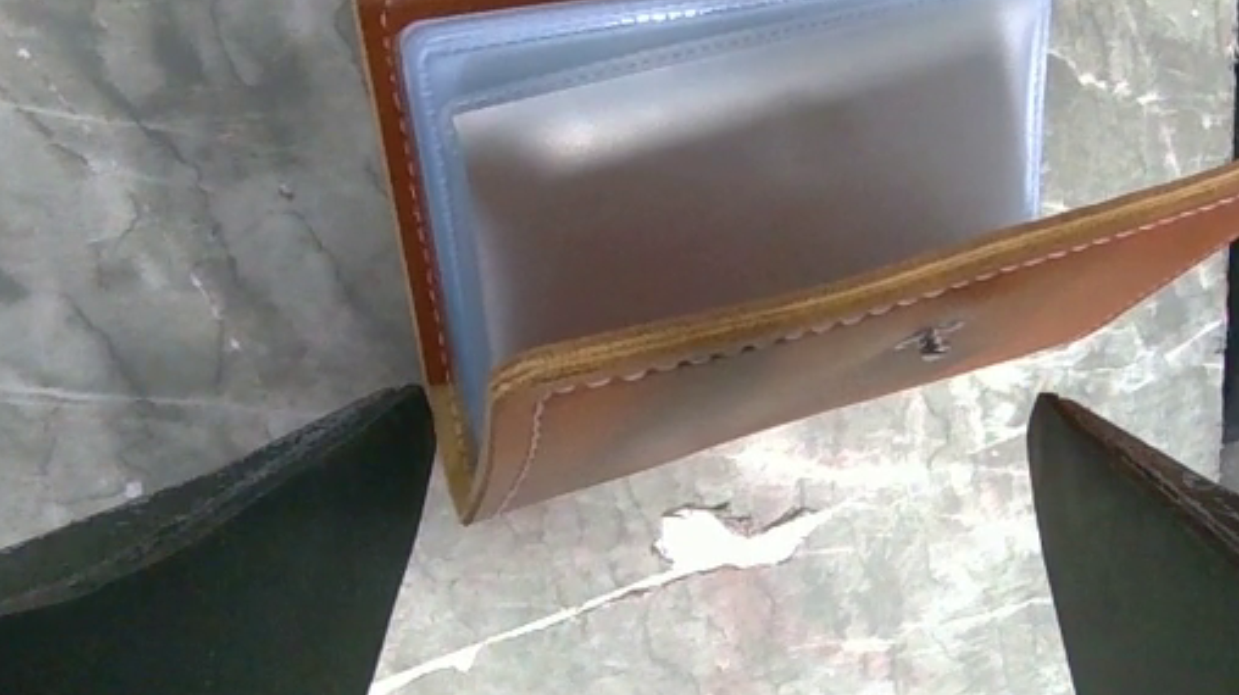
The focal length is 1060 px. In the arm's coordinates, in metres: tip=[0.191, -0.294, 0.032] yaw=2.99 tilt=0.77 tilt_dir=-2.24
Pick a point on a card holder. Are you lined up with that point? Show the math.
Card holder: at (723, 240)
Going straight down, the gripper lands at: (724, 417)
Gap right in the image: about -0.003 m
Gap up in the image: about 0.027 m
Image right, in the arm's axes = (cos(yaw), sin(yaw)) = (cos(2.99), sin(2.99)) = (-0.989, 0.151)
Image up, in the arm's axes = (-sin(yaw), cos(yaw)) = (-0.151, -0.989)
Move = gap right * image right + gap up * image up = -0.003 * (-0.989, 0.151) + 0.027 * (-0.151, -0.989) = (-0.001, -0.027) m
Goal = tip + move = (0.191, -0.294) + (-0.001, -0.027) = (0.190, -0.321) m
Distance to move = sqrt((-0.001)^2 + (-0.027)^2) = 0.027 m
Lined up (within 0.02 m)? 0.027 >= 0.02, so no
